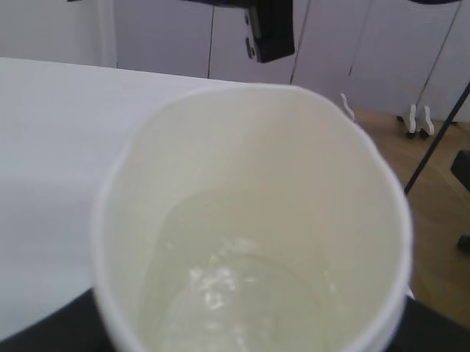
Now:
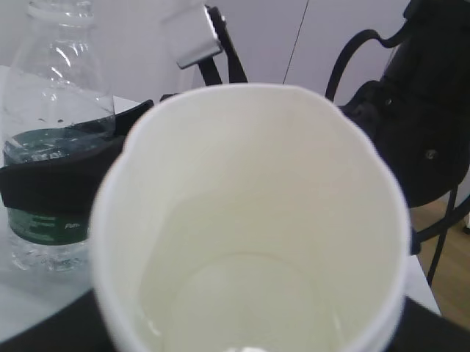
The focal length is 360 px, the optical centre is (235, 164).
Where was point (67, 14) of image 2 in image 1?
out of view
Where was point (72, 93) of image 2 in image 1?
out of view
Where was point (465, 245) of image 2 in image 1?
[408, 148]
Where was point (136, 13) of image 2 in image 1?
out of view
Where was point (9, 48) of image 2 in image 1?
out of view
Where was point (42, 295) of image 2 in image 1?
out of view
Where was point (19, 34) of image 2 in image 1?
out of view
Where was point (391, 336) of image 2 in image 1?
on the gripper
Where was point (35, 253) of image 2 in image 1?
out of view
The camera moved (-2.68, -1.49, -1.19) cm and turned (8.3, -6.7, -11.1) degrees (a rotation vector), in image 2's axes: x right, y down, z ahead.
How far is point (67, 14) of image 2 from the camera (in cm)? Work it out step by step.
In image 1: out of view, so can't triangulate
Depth by eye ≈ 17.9 cm
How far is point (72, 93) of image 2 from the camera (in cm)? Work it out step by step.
In image 1: out of view, so can't triangulate
Depth by eye ≈ 19.2 cm
